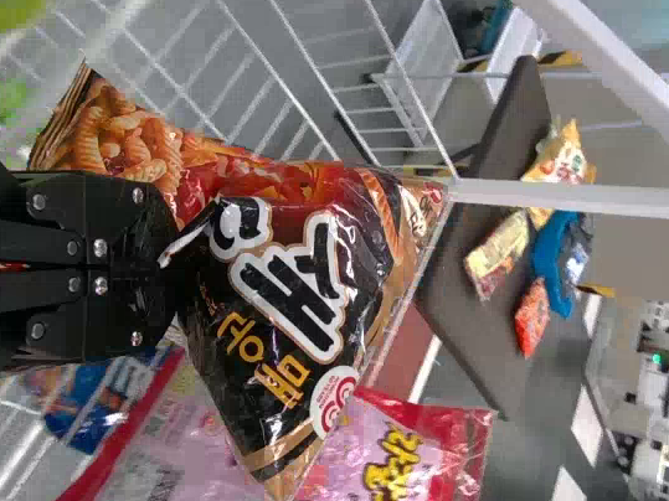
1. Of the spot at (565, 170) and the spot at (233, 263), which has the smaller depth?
the spot at (233, 263)
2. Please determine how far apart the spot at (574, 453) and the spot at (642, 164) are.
476.4 centimeters
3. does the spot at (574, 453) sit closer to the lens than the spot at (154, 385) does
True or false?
false
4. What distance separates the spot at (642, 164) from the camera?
159.8 centimeters
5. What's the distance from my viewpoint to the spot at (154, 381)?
31.2 centimeters
